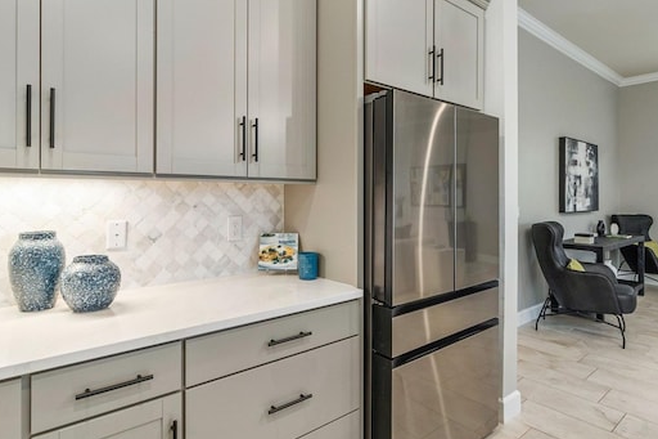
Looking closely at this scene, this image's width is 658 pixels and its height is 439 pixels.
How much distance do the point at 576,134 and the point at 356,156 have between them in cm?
464

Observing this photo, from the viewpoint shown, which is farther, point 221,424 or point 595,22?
point 595,22

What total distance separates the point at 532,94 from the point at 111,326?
4.53 meters

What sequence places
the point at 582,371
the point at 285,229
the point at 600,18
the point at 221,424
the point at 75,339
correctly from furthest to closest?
the point at 600,18, the point at 582,371, the point at 285,229, the point at 221,424, the point at 75,339

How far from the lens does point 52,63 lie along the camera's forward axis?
1.23 meters

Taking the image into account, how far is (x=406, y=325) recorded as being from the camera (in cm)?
170

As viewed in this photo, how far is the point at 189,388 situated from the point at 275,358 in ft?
1.05

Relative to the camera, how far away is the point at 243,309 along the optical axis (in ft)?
4.62

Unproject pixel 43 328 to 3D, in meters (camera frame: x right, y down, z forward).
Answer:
(-0.88, 0.34, 1.20)

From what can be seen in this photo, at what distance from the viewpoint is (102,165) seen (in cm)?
134

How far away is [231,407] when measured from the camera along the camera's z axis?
1.33 m

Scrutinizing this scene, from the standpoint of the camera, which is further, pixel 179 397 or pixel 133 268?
pixel 133 268

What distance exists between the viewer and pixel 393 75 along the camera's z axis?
1.86 m

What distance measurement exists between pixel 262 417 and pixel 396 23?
178cm

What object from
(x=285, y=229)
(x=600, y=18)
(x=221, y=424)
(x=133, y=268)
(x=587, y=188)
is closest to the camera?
(x=221, y=424)

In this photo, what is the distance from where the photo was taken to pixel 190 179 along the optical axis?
155 centimetres

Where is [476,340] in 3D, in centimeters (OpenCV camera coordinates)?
(76, 62, 207)

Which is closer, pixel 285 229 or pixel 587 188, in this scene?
pixel 285 229

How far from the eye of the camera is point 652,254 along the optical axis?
5.19 meters

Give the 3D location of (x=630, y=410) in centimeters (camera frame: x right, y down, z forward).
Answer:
(191, 121, 258)

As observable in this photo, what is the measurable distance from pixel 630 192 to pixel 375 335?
6483 mm

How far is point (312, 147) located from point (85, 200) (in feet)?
3.30

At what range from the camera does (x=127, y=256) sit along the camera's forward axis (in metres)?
1.68
